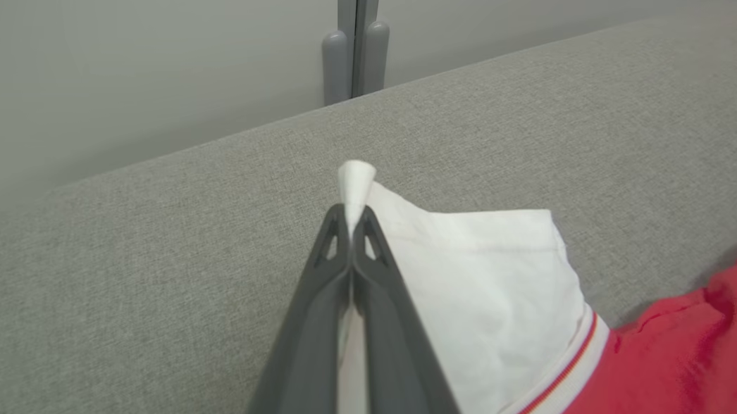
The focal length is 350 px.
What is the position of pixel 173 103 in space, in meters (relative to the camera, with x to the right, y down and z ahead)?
(-0.277, -0.147, 0.473)

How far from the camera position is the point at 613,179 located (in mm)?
223

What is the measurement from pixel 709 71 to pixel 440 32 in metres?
0.372

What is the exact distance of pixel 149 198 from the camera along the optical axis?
216mm

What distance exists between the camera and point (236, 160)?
233mm

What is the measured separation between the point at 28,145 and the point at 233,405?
513mm

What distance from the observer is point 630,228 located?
0.674ft

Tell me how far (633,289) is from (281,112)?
50.9 cm

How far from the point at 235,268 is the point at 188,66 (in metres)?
0.370

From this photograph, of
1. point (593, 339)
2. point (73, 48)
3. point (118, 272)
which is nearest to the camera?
point (593, 339)

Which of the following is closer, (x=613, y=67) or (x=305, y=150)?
(x=305, y=150)

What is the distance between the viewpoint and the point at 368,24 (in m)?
0.503

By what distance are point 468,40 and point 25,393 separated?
0.684 metres

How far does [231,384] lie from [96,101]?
1.469 ft

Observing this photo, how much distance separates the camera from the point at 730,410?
153 mm

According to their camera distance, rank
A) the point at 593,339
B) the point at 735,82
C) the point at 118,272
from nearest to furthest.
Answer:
1. the point at 593,339
2. the point at 118,272
3. the point at 735,82

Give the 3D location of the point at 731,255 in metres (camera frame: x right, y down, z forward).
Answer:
(0.213, 0.029, 0.200)

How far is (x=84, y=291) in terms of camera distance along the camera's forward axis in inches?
7.20

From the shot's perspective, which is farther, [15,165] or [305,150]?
[15,165]

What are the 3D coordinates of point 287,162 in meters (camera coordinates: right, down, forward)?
(-0.055, -0.030, 0.229)

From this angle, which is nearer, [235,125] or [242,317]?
[242,317]

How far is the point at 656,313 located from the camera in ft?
0.582

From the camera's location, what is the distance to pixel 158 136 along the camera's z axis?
0.508 m
